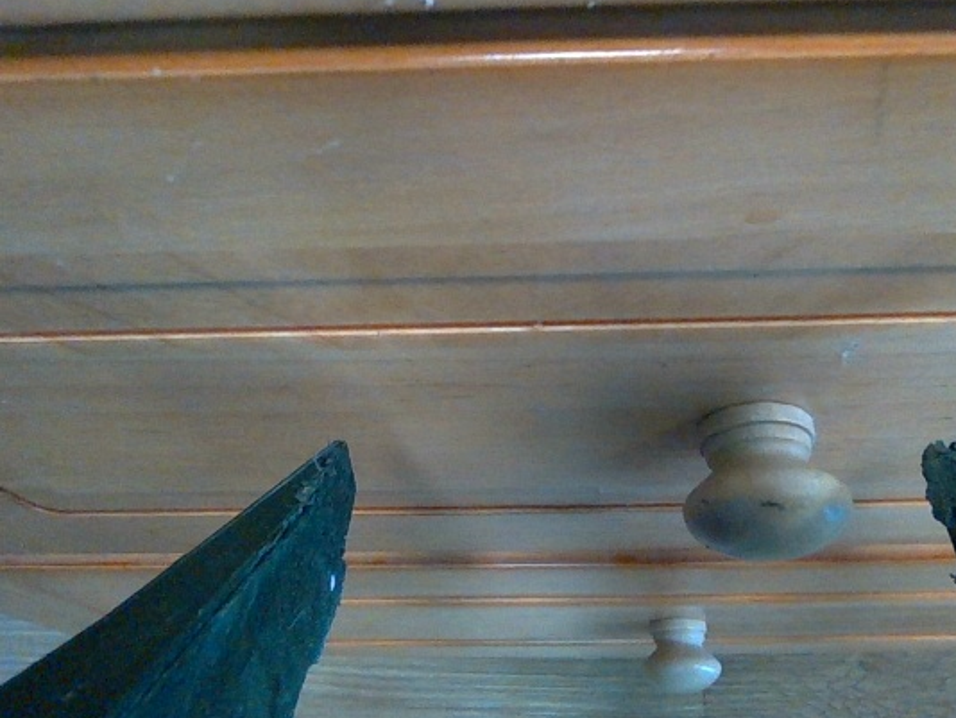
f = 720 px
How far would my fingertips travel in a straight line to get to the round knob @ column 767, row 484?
19 mm
